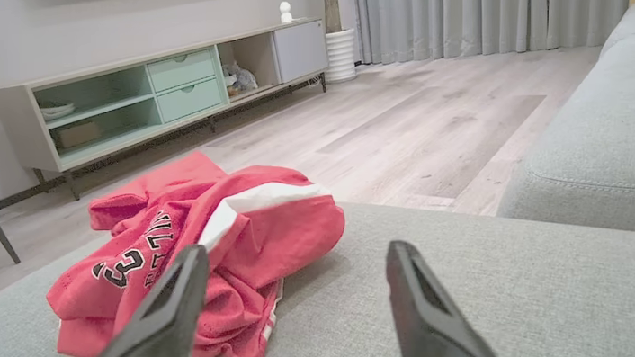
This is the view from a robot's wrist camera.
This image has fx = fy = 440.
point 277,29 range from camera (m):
2.72
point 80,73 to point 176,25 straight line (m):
0.88
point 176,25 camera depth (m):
2.59
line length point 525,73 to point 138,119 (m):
2.15
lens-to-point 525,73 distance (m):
2.66
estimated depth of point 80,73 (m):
1.84
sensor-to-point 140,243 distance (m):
0.26
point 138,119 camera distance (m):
2.26
